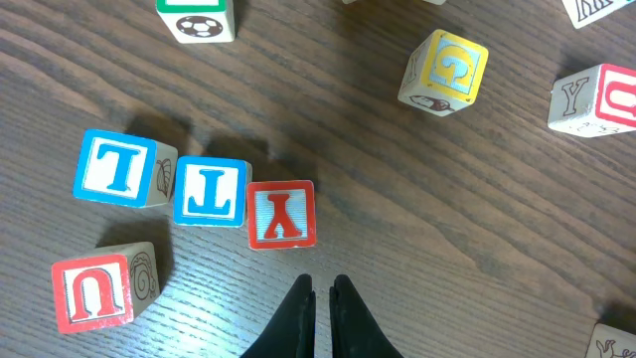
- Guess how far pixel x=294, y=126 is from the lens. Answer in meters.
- approximately 0.176 meters
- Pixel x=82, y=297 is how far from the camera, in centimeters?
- approximately 13.4 centimeters
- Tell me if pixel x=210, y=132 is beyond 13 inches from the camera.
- no
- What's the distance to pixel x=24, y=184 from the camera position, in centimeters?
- approximately 16.0 centimeters
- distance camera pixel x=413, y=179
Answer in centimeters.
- approximately 18.4 centimeters
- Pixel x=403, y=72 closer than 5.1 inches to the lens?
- no
